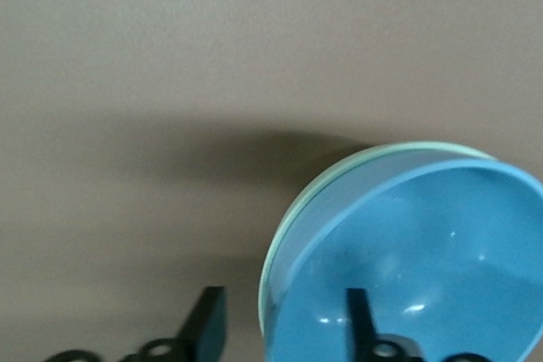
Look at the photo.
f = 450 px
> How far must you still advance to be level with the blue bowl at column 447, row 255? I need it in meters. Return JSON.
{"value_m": 0.058}
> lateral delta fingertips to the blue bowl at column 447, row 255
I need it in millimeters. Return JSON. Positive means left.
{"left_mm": -77}
